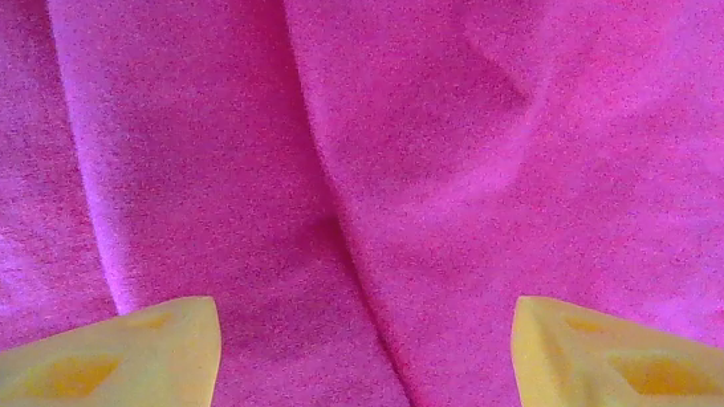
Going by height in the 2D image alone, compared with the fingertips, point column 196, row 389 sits lower.
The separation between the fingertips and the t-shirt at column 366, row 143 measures 2.5 inches.
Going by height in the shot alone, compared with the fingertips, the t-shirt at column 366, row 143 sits higher.
